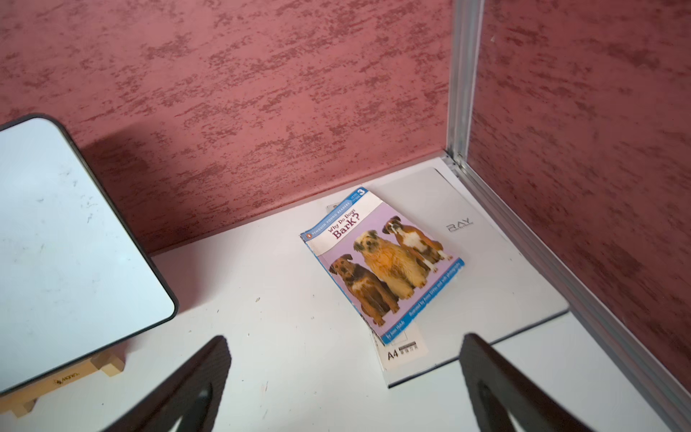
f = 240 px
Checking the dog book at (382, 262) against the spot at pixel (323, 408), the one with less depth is the spot at pixel (323, 408).
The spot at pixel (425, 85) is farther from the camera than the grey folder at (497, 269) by 13 cm.
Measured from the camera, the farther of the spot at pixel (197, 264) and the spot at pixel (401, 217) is the spot at pixel (197, 264).
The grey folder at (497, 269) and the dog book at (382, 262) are 16 cm apart.
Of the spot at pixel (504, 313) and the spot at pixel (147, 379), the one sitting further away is the spot at pixel (147, 379).
